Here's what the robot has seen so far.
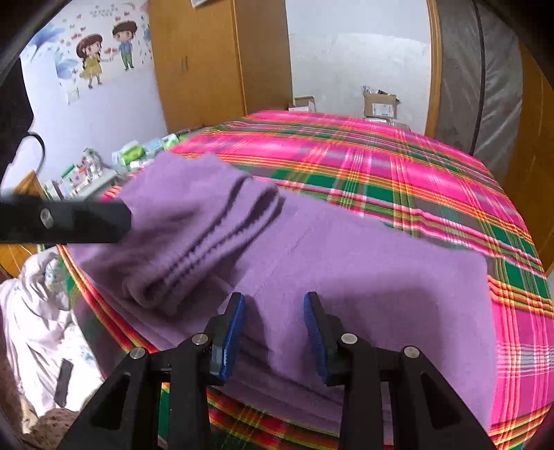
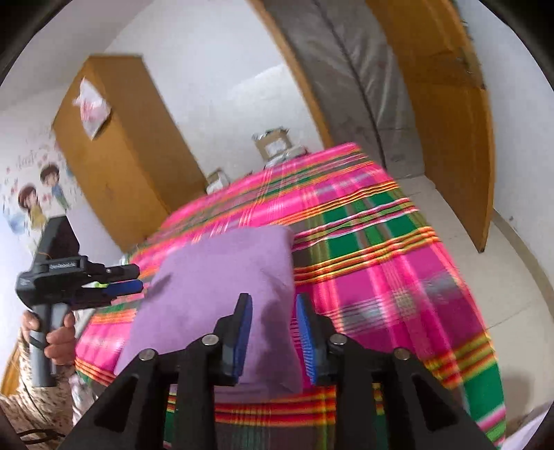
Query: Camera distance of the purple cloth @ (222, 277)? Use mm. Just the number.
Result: 214
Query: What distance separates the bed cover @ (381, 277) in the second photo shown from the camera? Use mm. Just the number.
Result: 189
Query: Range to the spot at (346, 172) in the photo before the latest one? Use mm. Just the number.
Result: 276
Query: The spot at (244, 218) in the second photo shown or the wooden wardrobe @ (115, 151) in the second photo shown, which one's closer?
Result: spot at (244, 218) in the second photo shown
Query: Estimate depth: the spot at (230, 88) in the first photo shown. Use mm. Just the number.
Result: 900
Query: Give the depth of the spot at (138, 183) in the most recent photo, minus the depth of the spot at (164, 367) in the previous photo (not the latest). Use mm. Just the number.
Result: 1022
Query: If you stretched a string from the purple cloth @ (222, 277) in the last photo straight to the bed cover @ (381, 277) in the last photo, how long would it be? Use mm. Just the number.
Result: 161
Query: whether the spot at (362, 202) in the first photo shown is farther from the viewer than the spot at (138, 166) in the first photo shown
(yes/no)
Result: no
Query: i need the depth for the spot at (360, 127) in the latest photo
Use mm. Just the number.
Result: 1430
